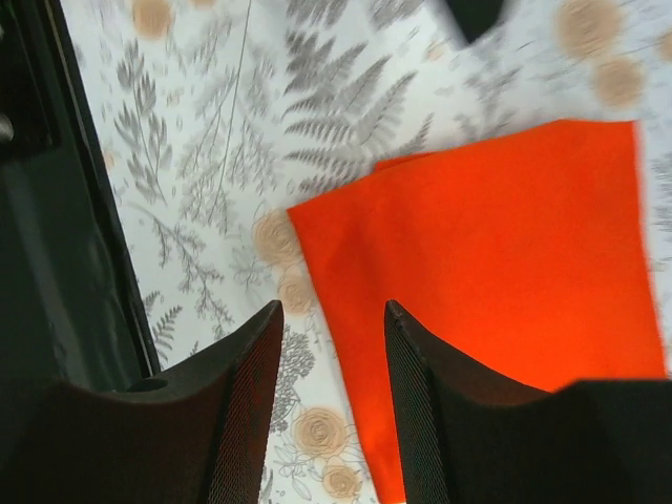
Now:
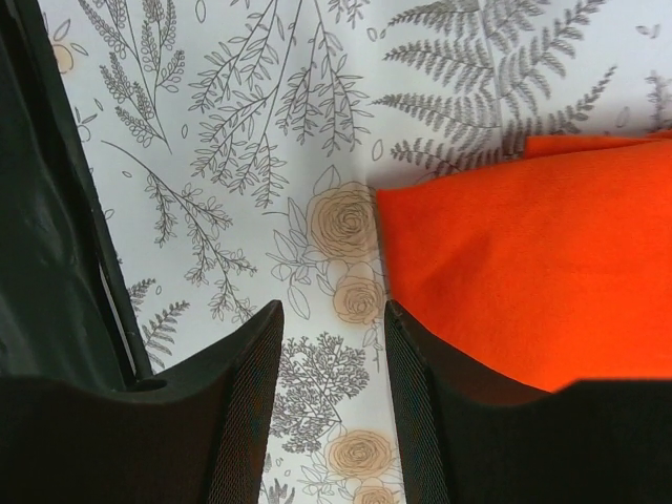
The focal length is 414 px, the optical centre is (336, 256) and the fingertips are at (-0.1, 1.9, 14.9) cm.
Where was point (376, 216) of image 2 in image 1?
[295, 229]
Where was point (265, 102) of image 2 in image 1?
[219, 168]
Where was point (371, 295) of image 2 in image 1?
[304, 289]
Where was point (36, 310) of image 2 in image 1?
[86, 322]
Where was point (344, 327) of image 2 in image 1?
[289, 316]
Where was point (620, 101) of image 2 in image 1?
[442, 134]
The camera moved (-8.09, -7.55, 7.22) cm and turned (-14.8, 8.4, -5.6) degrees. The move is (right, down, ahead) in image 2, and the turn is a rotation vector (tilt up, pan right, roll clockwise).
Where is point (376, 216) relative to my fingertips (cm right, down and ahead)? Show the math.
Match in image 1: (295, 229)
Lens distortion: small
Corrected for the turn = (295, 229) rotated by (14.8, -8.4, 5.6) degrees = (237, 108)
Disparity in x = 237 - 376 = -139 px
Pixels from centre = 237 - 336 = -99 px
Depth = (focal length * move right - pixels from centre * move ahead) / disparity = (414 * (-8.09) - (-99) * 7.22) / (-139) = (-3349.26 - (-714.78)) / (-139) = -2634.48 / (-139) = 19.0 cm
Right of the camera = (x - centre x) * depth / focal length = (376 - 336) * 19.0 / 414 = 1.8 cm
Down from the camera = (y - centre y) * depth / focal length = (216 - 256) * 19.0 / 414 = -1.8 cm
Offset = (right, down, depth) - fingertips = (1.8, -1.8, 19.0) - (-0.1, 1.9, 14.9) = (1.9, -3.7, 4.1) cm
If I closed now, would that point be between the fingertips? no
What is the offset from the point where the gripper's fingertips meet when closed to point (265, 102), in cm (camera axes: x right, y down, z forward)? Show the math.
Match in image 1: (219, 168)
Lens distortion: small
Corrected for the turn = (219, 168) rotated by (14.8, -8.4, 5.6) degrees = (150, 21)
Disparity in x = 150 - 265 = -115 px
Pixels from centre = 150 - 336 = -186 px
Depth = (focal length * move right - pixels from centre * move ahead) / disparity = (414 * (-8.09) - (-186) * 7.22) / (-115) = (-3349.26 - (-1342.92)) / (-115) = -2006.34 / (-115) = 17.4 cm
Right of the camera = (x - centre x) * depth / focal length = (265 - 336) * 17.4 / 414 = -3.0 cm
Down from the camera = (y - centre y) * depth / focal length = (102 - 256) * 17.4 / 414 = -6.5 cm
Offset = (right, down, depth) - fingertips = (-3.0, -6.5, 17.4) - (-0.1, 1.9, 14.9) = (-2.9, -8.4, 2.5) cm
If I closed now, would that point be between the fingertips? no
